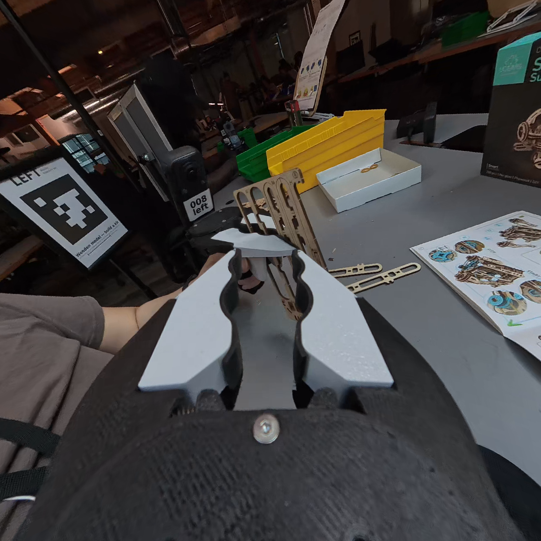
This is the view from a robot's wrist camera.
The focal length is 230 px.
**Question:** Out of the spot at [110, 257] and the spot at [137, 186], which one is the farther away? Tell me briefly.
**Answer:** That would be the spot at [137, 186].

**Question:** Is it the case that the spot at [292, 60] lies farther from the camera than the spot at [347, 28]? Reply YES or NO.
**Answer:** YES

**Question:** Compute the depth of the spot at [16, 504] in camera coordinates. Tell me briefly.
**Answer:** 0.16 metres, roughly.

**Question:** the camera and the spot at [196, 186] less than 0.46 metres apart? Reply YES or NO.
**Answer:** YES

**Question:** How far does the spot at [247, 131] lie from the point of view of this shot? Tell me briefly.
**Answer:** Somewhere near 1.55 metres.

